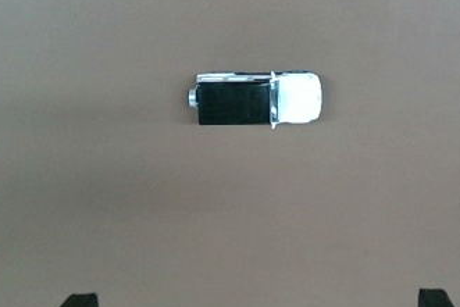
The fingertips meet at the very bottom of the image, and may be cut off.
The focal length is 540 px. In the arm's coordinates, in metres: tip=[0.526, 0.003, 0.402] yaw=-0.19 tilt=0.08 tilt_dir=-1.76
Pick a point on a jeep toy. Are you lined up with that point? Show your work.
Jeep toy: pixel (257, 100)
Spot straight below the gripper: (285, 98)
Offset right in the picture ≈ -0.027 m
Offset up in the picture ≈ 0.000 m
Picture right, in the arm's axes = (cos(yaw), sin(yaw)) = (cos(-0.19), sin(-0.19)) = (0.982, -0.189)
Picture up, in the arm's axes = (-sin(yaw), cos(yaw)) = (0.189, 0.982)
Move = offset right · picture right + offset up · picture up = -0.027 · (0.982, -0.189) + 0.000 · (0.189, 0.982) = (-0.027, 0.005) m
Goal = tip + move = (0.526, 0.003) + (-0.027, 0.005) = (0.499, 0.008) m
Distance to move = √((-0.027)² + 0.005²) = 0.027 m
Lined up (within 0.02 m)? 0.027 ≥ 0.02, so no
